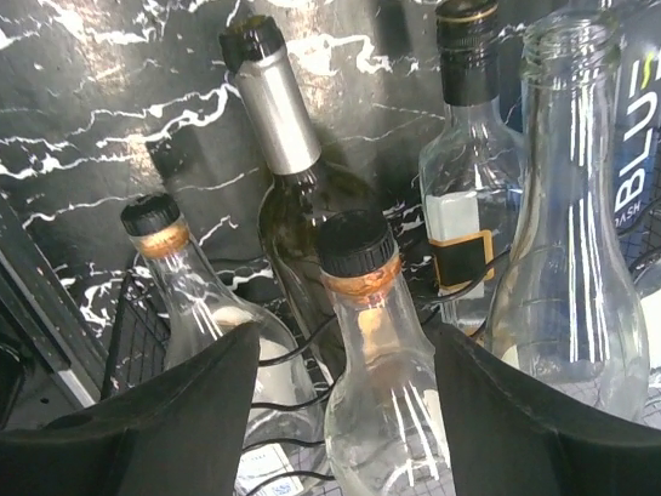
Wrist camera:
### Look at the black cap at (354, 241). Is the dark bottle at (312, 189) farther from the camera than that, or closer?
farther

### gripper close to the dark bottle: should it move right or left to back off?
right

